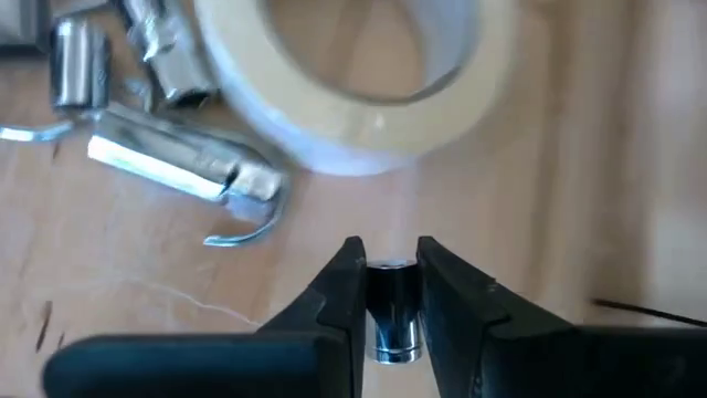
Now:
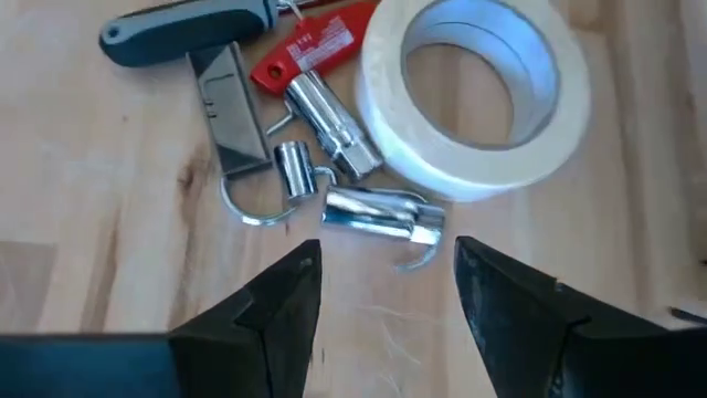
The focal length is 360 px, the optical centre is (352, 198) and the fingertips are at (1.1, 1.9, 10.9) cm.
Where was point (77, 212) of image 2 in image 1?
out of view
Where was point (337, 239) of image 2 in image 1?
[129, 181]
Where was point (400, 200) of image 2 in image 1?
[222, 145]
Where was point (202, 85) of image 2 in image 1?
out of view
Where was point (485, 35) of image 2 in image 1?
out of view
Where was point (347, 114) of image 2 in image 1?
[180, 13]
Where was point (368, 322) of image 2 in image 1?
[148, 306]
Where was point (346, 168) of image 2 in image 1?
[157, 85]
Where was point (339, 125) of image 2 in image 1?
[159, 20]
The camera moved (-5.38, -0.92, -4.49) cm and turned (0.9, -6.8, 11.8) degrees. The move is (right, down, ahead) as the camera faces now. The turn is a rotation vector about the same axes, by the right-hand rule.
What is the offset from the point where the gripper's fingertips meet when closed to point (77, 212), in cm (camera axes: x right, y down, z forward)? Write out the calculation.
Same point in image 1: out of view, so can't triangulate
Depth ≈ 16.1 cm
Right of the camera = (x − centre x) × depth / focal length = (77 − 352) × 16.1 / 360 = -12.3 cm
Down from the camera = (y − centre y) × depth / focal length = (212 − 198) × 16.1 / 360 = 0.6 cm
Offset = (right, down, depth) − fingertips = (-12.3, 0.6, 16.1) − (1.1, 1.9, 10.9) = (-13.4, -1.3, 5.2) cm
If I closed now, would that point be between the fingertips? no
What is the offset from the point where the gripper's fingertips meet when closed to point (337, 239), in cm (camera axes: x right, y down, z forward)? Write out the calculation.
Same point in image 1: (129, 181)
Lens distortion: small
Without the rotation = (129, 181) rotated by (-0.9, 6.8, -11.8) degrees = (186, 226)
Parallax in x = 186 − 337 = -151 px
Pixels from centre = 186 − 352 = -166 px
Depth = (focal length × move right − pixels from centre × move ahead) / parallax = (360 × (-5.38) − (-166) × (-4.49)) / (-151) = (-1936.8 − 745.34) / (-151) = -2682.14 / (-151) = 17.8 cm
Right of the camera = (x − centre x) × depth / focal length = (337 − 352) × 17.8 / 360 = -0.7 cm
Down from the camera = (y − centre y) × depth / focal length = (239 − 198) × 17.8 / 360 = 2.0 cm
Offset = (right, down, depth) − fingertips = (-0.7, 2.0, 17.8) − (1.1, 1.9, 10.9) = (-1.8, 0.1, 6.9) cm
If I closed now, would that point be between the fingertips? no
